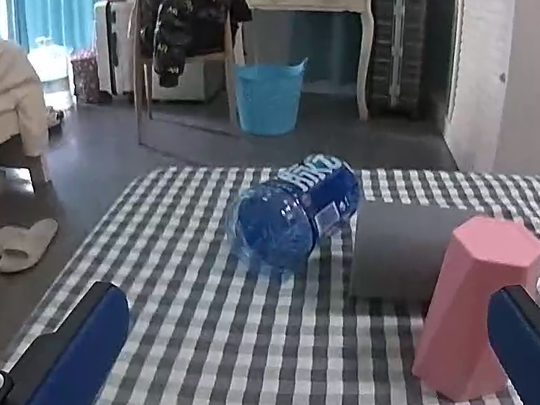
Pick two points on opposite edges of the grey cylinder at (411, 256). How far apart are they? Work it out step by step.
Physical size ≈ 7.0 cm
Edge pixels: (407, 304), (416, 204)
Size in the image = √((416 - 407)² + (304 - 204)²) = 100 px
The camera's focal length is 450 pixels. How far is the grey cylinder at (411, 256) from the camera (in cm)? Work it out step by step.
Distance = focal length × physical size / size in the image = 450 × 7.0 / 100 = 31.5 cm
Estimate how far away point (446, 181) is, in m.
0.508
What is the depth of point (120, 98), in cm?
272.5
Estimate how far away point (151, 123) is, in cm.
231.0
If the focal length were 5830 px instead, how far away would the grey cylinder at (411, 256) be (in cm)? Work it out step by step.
Distance = focal length × physical size / size in the image = 5830 × 7.0 / 100 = 408.1 cm
